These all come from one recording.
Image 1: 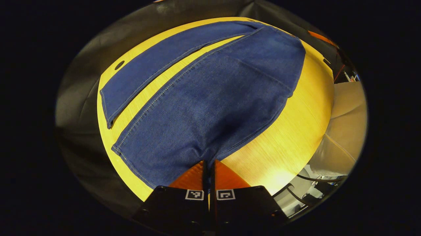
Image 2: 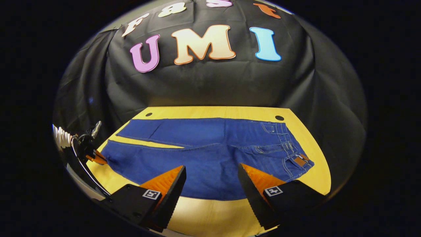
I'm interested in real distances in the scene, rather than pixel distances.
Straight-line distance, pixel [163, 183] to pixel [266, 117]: 61.0 cm.
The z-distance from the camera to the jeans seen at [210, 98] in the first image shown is 15.0 cm.
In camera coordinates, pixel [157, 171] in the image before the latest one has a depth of 12.8 cm.
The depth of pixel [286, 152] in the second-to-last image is 12.6 cm.
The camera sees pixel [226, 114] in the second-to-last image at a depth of 14.2 cm.
